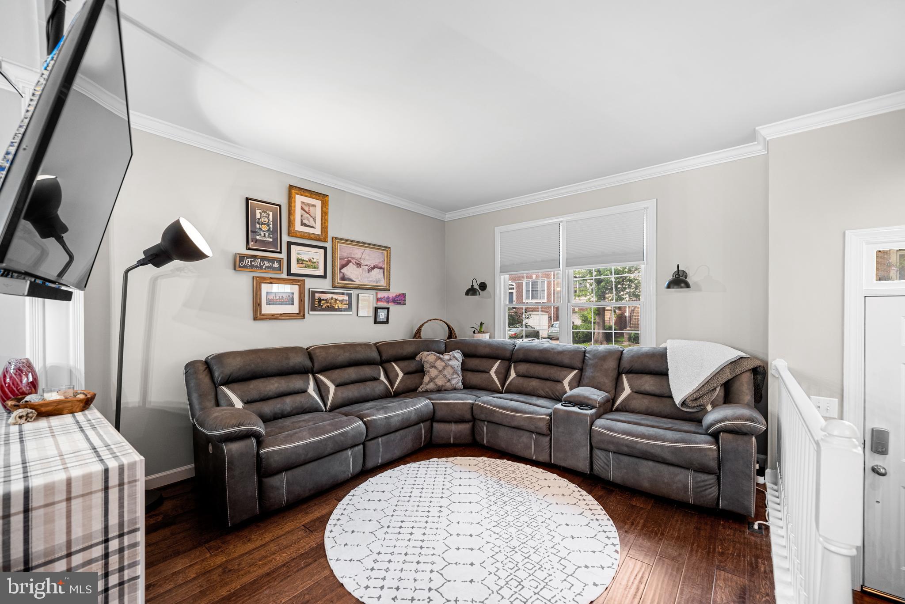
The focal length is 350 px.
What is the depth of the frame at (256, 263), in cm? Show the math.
Opposite edges: (234, 262), (283, 266)
Real size ≈ 45.2 cm
Size in pixels = √((283 - 234)² + (266 - 262)²) = 49 px
Depth = focal length × real size / size in pixels = 350 × 45.2 / 49 = 322.9 cm
